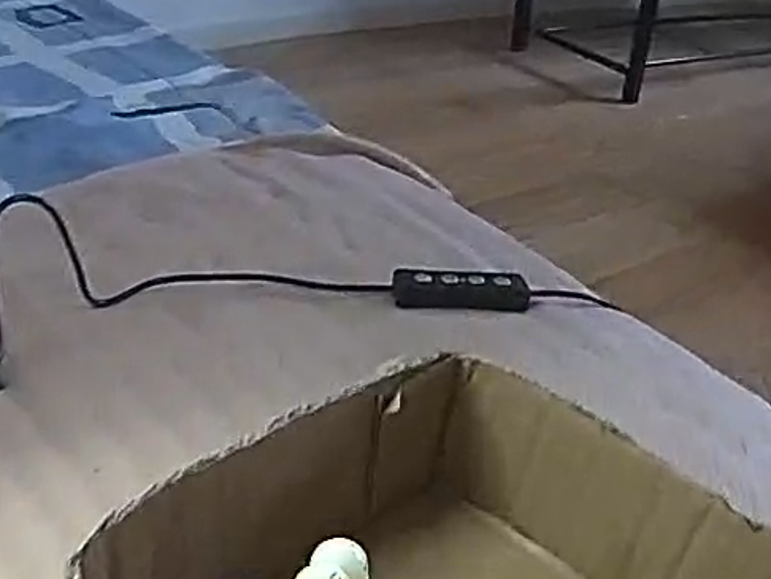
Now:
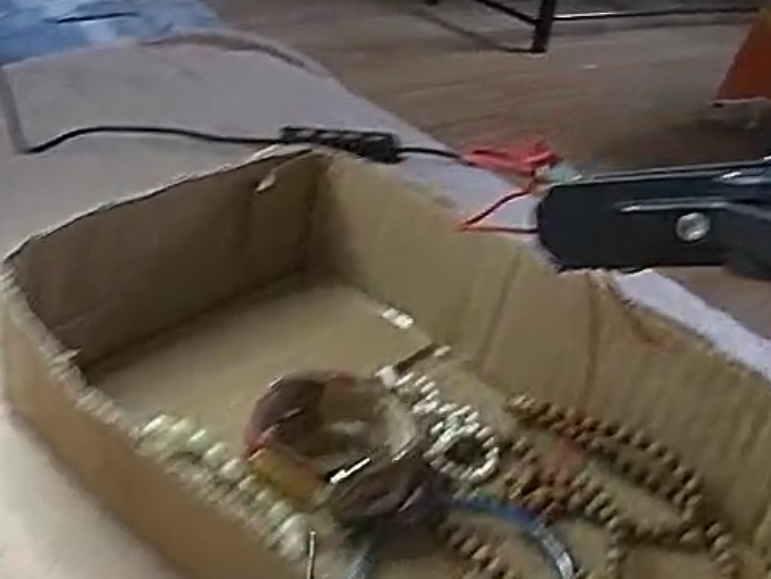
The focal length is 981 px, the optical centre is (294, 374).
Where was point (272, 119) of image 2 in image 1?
[381, 258]
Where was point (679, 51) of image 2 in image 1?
[769, 95]
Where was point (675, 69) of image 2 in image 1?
[767, 115]
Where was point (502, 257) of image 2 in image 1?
[683, 505]
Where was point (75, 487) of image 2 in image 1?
out of view
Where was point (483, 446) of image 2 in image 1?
out of view
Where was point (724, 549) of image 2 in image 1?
out of view
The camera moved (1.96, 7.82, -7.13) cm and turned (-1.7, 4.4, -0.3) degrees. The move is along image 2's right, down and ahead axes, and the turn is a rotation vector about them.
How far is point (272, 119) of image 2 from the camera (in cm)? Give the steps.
Same point in image 1: (381, 258)
Lens distortion: small
Corrected for the turn = (381, 258) rotated by (1.7, -4.4, 0.3) degrees = (306, 229)
Parallax in y = 229 - 119 = 110 px
Pixels from centre = 229 - 374 = -145 px
Depth = (focal length * move down - pixels from centre * move ahead) / parallax = (981 * 7.82 - (-145) * (-7.13)) / 110 = (7671.42 - 1033.85) / 110 = 6637.57 / 110 = 60.3 cm
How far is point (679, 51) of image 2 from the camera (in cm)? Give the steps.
Same point in image 1: (769, 95)
Lens distortion: too large to triangulate
Depth by eye: about 202.6 cm
